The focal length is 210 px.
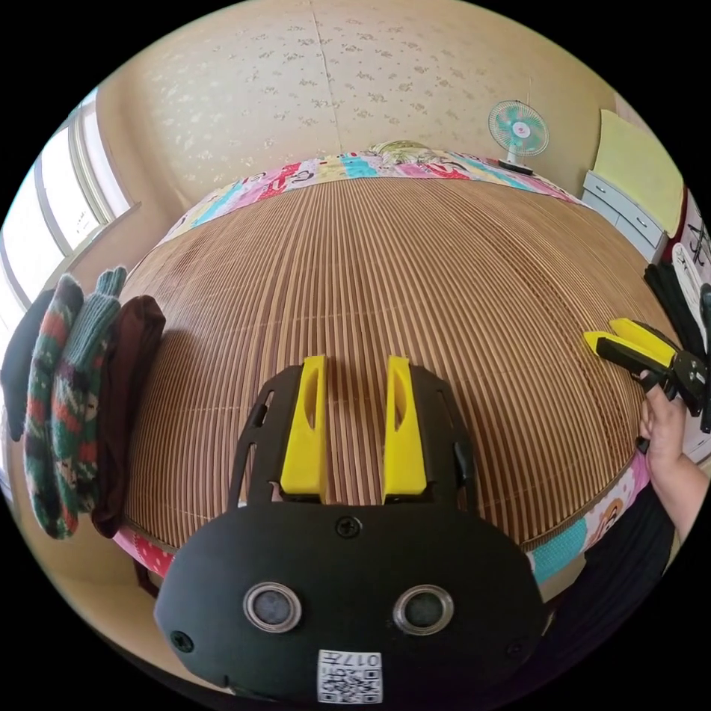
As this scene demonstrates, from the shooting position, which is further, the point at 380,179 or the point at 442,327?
the point at 380,179

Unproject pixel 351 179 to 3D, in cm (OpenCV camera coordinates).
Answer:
(-1.4, -58.8, 56.2)

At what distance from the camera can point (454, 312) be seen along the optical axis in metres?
0.20

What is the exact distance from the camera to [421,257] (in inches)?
10.13

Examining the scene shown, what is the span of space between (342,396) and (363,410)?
2.1 centimetres

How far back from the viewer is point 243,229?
1.421 ft

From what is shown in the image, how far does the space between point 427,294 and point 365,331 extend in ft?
0.27

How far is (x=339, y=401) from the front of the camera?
16.5cm

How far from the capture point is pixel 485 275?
23.1 centimetres

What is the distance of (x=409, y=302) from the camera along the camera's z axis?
8.43 inches

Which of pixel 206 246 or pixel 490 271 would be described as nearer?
pixel 490 271

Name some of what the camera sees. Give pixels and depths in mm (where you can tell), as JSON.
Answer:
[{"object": "window", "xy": [49, 199]}, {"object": "bamboo mat", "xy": [415, 295], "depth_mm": 218}, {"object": "small fan", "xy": [516, 131]}]

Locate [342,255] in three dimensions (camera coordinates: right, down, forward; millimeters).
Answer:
(-18, -142, 281)

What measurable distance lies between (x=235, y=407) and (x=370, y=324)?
0.15 metres

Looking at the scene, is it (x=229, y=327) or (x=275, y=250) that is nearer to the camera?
(x=229, y=327)

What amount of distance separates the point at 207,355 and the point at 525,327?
1.181 feet

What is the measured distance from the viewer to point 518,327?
18.2 cm

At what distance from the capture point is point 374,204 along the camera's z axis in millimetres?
388
